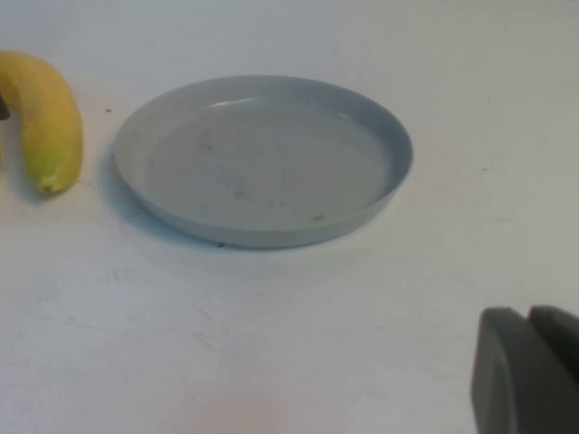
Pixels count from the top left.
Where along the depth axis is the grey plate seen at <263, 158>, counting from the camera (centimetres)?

43.3

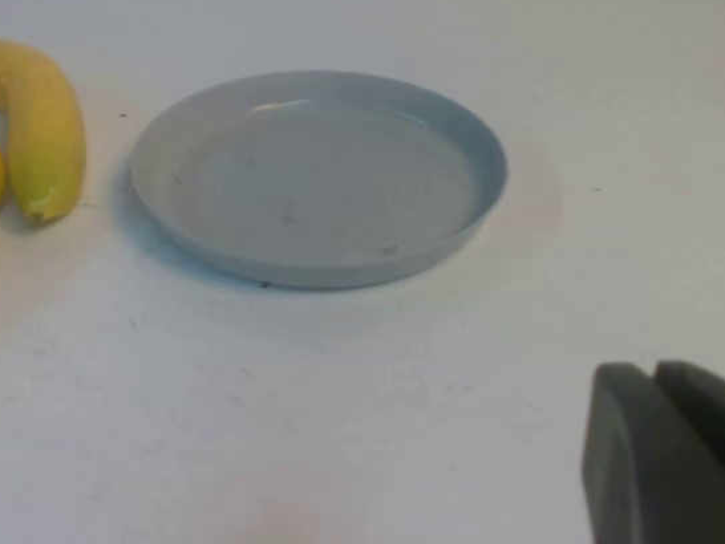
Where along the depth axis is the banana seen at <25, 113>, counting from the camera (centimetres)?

40.3

